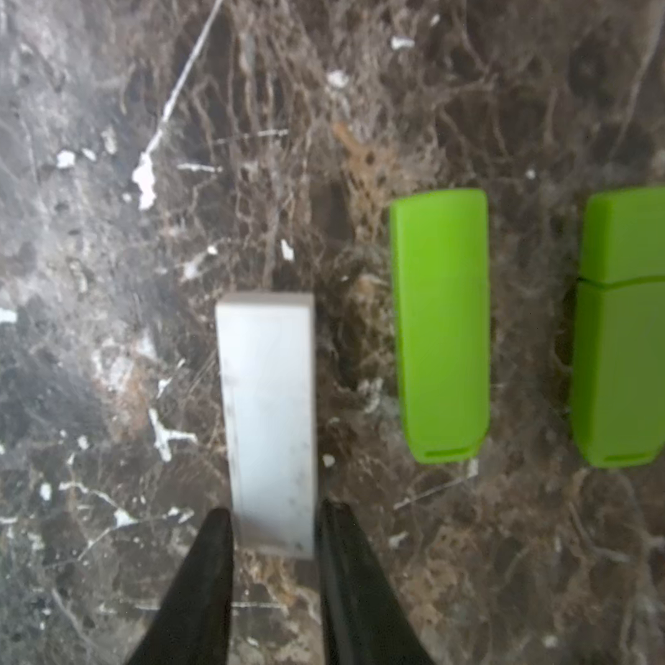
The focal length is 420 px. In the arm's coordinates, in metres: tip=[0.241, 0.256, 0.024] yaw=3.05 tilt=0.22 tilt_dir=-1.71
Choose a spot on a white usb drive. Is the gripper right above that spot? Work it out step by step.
White usb drive: at (268, 417)
Where the gripper would land: (281, 528)
Error right in the image ≈ -0.003 m
Error up in the image ≈ 0.028 m
Image right, in the arm's axes = (cos(yaw), sin(yaw)) = (cos(3.05), sin(3.05)) = (-0.996, 0.091)
Image up, in the arm's axes = (-sin(yaw), cos(yaw)) = (-0.091, -0.996)
Move = error right × image right + error up × image up = -0.003 × (-0.996, 0.091) + 0.028 × (-0.091, -0.996) = (0.000, -0.028) m
New position = tip + move = (0.241, 0.256) + (0.000, -0.028) = (0.241, 0.228) m
Distance to move = √(0.000² + (-0.028)²) = 0.028 m
Lined up (within 0.02 m)? 0.028 ≥ 0.02, so no
